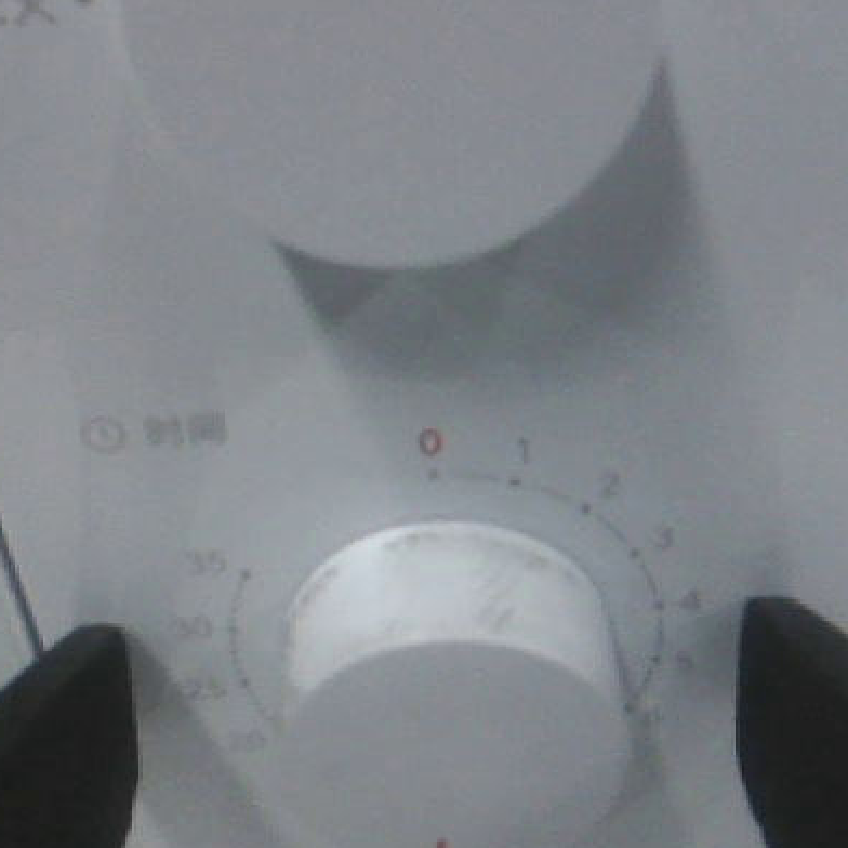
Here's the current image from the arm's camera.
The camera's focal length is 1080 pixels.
In gripper coordinates, how is the larger power knob seen at (388, 76) offset from the fingertips? Reply in plain English.

The TCP reaches the larger power knob seen at (388, 76) after a tool-frame translation of 0.3 centimetres left, 6.7 centimetres up and 2.4 centimetres back.

What's the lateral misalignment of the white timer knob seen at (453, 706) relative to the jaws? Reply in plain English.

The side-to-side move that centers the gripper on the white timer knob seen at (453, 706) is 0.3 centimetres right.

